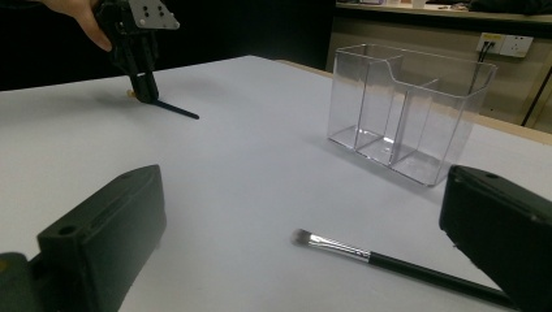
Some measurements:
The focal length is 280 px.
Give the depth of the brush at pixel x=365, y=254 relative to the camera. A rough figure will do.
Estimated at 18 centimeters.
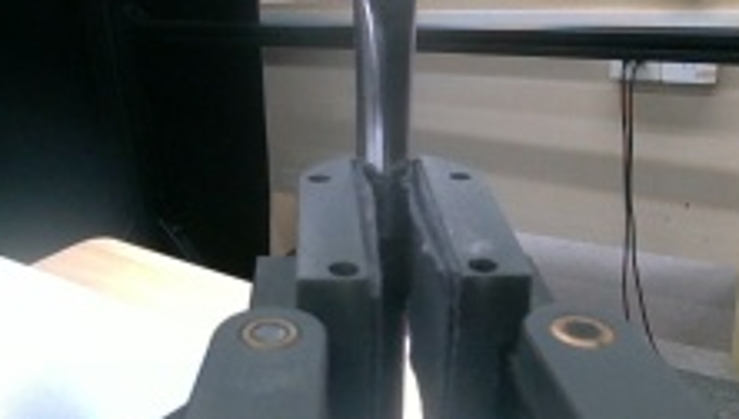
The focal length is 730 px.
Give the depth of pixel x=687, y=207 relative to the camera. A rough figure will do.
Estimated at 137 centimeters.
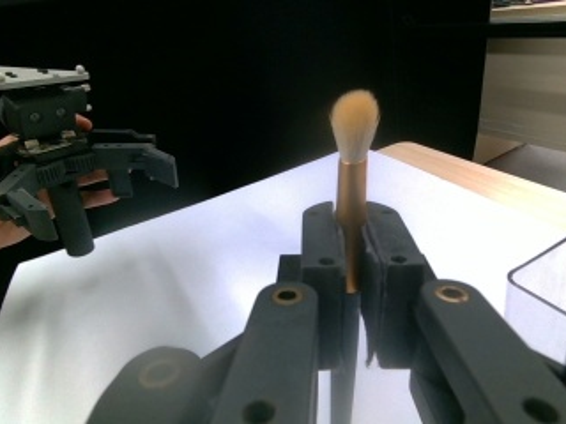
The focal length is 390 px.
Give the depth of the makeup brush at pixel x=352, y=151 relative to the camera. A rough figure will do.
Estimated at 9 centimeters.
